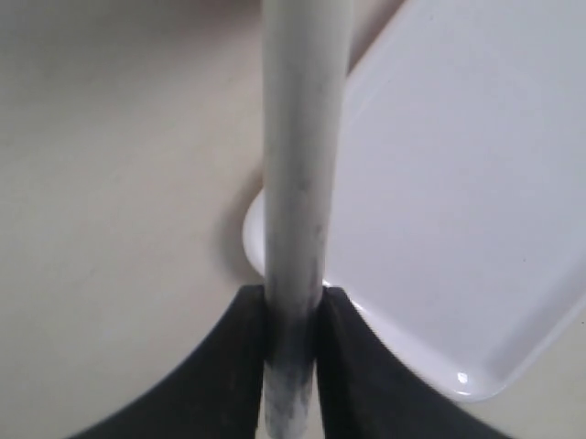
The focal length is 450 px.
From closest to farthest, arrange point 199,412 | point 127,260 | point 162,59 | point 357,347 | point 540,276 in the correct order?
1. point 199,412
2. point 357,347
3. point 162,59
4. point 127,260
5. point 540,276

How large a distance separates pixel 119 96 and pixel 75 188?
53 mm

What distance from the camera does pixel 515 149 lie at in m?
0.248

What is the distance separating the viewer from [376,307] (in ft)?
0.868

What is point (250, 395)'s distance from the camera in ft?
0.270

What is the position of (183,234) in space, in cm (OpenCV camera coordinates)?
(-5.9, 1.9, 24.5)

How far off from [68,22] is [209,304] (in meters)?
0.160

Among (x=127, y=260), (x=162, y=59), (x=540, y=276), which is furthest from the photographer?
(x=540, y=276)

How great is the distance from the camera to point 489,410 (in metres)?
0.291

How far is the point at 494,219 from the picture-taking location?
0.257 metres

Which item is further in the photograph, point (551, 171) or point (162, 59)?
point (551, 171)

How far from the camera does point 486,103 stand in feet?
0.785

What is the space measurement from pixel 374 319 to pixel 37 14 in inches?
9.25

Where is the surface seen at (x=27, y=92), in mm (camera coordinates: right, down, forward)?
(-128, -51, 220)

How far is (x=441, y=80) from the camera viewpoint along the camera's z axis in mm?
234

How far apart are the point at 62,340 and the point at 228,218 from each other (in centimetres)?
11.7

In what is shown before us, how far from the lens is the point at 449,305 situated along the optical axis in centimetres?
26.9

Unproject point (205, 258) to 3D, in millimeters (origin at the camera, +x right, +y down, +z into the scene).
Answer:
(-48, 33, 250)

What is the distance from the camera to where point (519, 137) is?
246 mm

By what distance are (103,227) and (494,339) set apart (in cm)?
23.7

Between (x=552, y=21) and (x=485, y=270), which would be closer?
(x=552, y=21)
